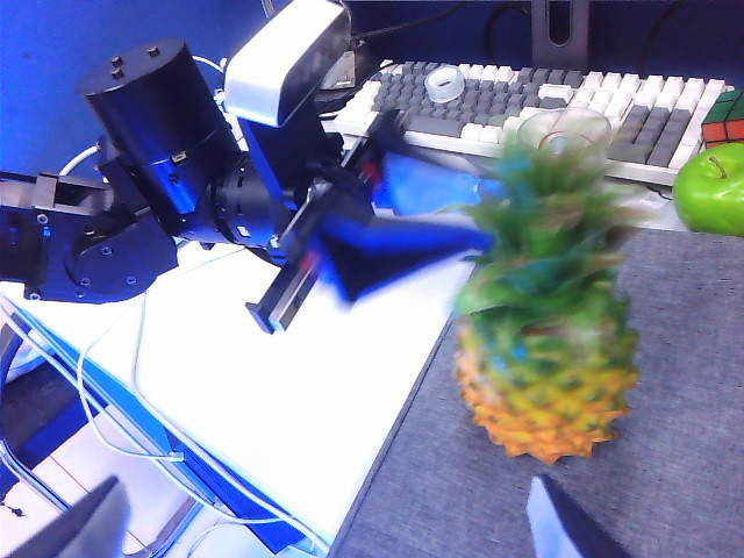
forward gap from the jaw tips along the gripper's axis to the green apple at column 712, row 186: 346 mm
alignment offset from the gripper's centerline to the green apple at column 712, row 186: right by 270 mm / down by 79 mm
